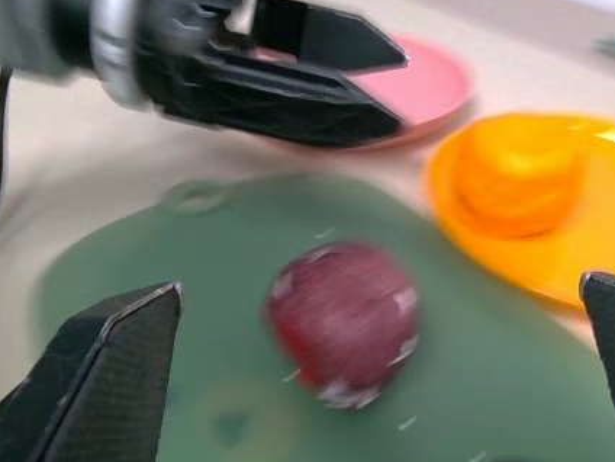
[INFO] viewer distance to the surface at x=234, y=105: 218 mm
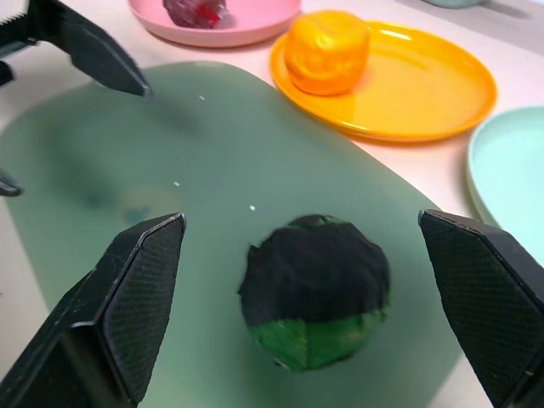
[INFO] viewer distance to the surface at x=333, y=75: 273 mm
